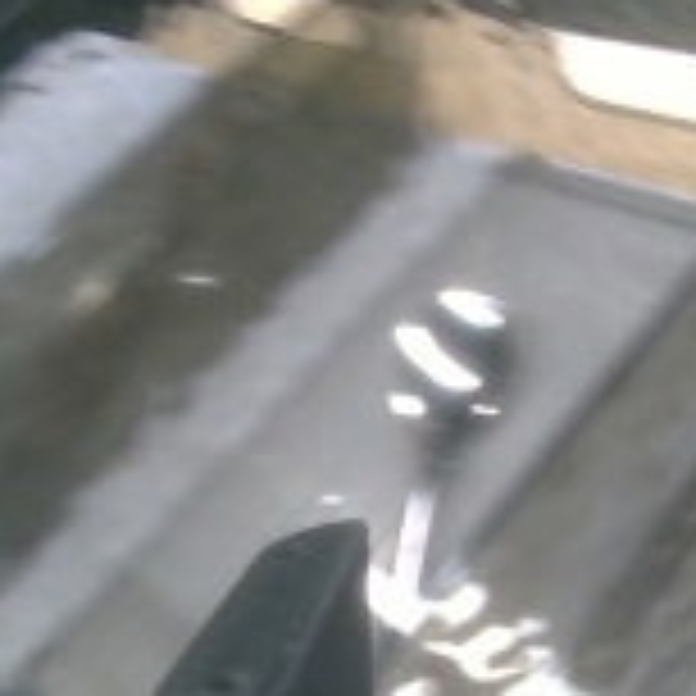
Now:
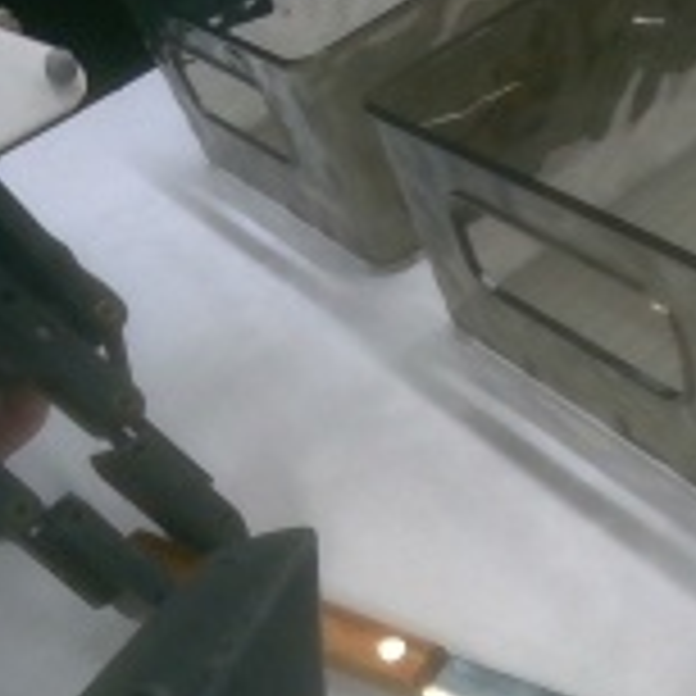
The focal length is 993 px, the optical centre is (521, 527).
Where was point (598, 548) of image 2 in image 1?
out of view
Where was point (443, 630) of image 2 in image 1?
out of view
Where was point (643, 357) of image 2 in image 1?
out of view
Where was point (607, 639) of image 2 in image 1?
out of view
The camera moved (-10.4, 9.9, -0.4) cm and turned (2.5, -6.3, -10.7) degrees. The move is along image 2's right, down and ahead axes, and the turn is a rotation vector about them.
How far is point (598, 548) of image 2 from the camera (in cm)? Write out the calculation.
Same point in image 1: out of view, so can't triangulate
Depth by eye: about 24.7 cm
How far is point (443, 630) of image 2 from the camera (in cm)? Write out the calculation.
Same point in image 1: out of view, so can't triangulate
Depth by eye: about 24.2 cm
